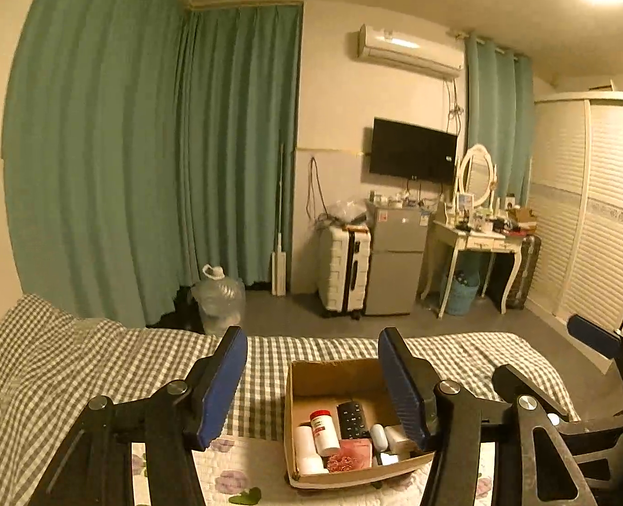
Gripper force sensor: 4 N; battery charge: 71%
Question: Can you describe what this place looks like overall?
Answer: It looks like a bedroom with a checkered cover on the bed and long green curtains along the wall. An open cardboard box of small items sits in front of the gripper, and a suitcase, a small fridge and a dressing table stand on the far side of the room.

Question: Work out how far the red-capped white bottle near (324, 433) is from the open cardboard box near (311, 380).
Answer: Straight line: 0.10 m.

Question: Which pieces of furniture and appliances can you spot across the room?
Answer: Air conditioner, television, small fridge, dressing table, wardrobe

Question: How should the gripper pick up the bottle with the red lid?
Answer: Grasp it gently around its sides and lift it straight up so it clears the other items in the box.

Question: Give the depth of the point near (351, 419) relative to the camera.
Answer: Estimated at 0.41 m.

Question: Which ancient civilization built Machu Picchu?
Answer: Machu Picchu was built by the Inca in the 15th century.

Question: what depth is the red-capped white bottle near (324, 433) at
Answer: Depth: 0.36 m.

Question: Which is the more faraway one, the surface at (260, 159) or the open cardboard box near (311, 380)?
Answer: The more distant is the surface at (260, 159).

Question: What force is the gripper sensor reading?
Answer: 4 N

